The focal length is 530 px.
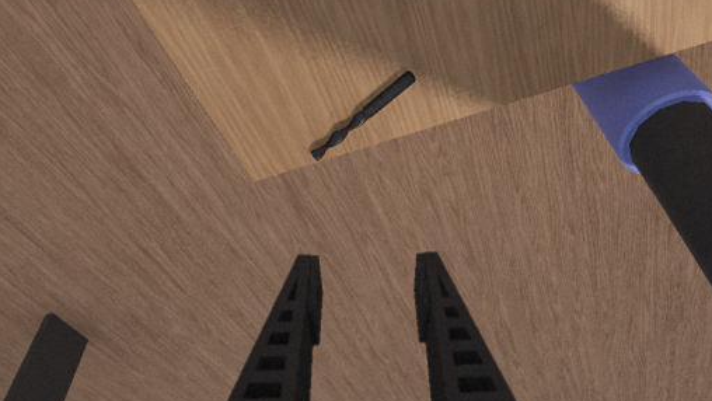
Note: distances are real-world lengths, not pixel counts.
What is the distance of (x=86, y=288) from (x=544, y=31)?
2013 millimetres

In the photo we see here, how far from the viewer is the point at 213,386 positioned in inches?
98.82

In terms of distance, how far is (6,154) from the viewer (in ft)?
5.162

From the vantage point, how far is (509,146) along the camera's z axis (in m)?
1.597

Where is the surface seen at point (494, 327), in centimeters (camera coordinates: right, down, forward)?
(59.8, 54.7, 226.2)

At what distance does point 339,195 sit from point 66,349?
127.3 cm

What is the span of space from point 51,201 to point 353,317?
1164 millimetres

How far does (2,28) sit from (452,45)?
1.340m

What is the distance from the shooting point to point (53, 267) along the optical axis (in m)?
1.910

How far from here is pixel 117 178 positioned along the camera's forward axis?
1645 millimetres

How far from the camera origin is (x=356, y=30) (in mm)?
390

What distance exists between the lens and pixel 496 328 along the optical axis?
227.0cm

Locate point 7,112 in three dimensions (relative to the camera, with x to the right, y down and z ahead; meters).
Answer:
(-0.946, -0.239, 1.477)

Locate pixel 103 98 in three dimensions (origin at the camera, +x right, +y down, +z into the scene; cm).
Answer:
(-68.2, -27.5, 145.4)

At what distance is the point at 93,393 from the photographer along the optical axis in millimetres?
2512

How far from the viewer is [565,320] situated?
2.245 meters
